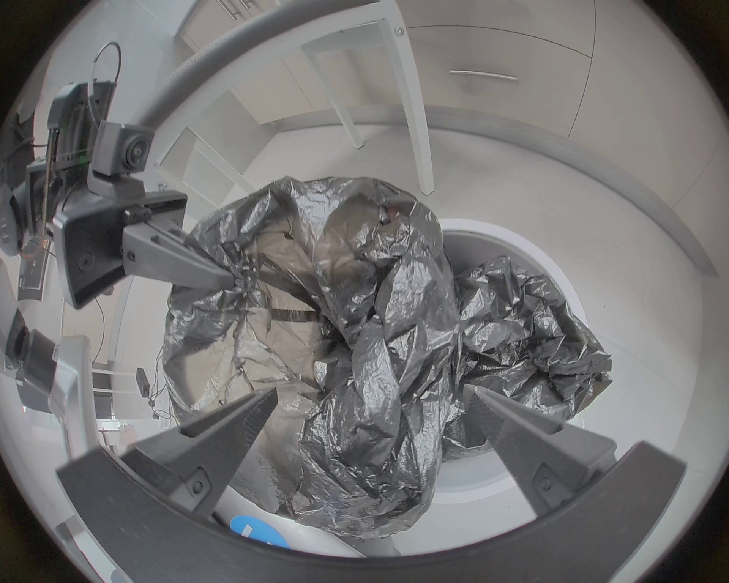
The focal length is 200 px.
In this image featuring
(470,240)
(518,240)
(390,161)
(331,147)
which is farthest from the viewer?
(331,147)

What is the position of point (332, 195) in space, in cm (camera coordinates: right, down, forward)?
(-1.6, -5.0, 9.4)

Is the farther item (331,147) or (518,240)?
(331,147)

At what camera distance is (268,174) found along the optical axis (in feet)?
2.351

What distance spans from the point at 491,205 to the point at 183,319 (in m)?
0.541

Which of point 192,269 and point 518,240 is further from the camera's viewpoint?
point 518,240

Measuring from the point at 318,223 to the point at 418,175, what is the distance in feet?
1.375

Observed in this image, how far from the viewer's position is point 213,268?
3.42 inches

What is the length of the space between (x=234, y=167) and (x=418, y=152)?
0.939 metres

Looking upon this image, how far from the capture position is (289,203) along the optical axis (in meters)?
0.095

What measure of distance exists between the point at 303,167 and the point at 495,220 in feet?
2.147

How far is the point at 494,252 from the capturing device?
0.500ft

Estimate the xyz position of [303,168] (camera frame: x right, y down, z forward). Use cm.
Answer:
(-22.1, -45.9, 63.7)

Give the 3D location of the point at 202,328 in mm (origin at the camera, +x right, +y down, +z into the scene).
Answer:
(-94, 21, 94)

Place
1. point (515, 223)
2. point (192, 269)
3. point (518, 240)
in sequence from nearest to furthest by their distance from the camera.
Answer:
point (192, 269), point (518, 240), point (515, 223)

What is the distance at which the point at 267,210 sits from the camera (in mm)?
97

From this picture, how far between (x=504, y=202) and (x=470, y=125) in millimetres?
294

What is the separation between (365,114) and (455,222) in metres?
0.708

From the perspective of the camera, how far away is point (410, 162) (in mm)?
486

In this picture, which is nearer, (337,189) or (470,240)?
(337,189)

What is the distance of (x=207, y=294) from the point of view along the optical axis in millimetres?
90

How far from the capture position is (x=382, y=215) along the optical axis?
0.365ft

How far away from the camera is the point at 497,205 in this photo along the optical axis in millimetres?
376
